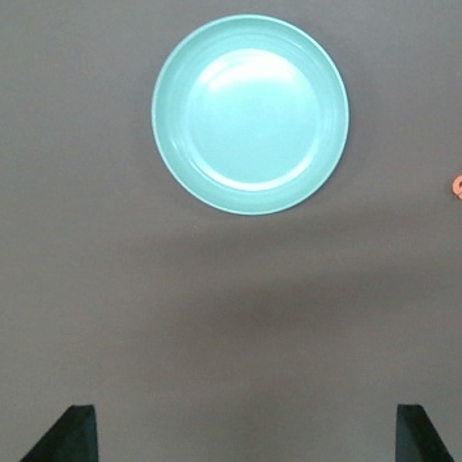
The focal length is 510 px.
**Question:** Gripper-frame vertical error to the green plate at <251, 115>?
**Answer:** up by 0.142 m

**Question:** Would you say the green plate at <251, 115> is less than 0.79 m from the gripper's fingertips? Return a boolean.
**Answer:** true

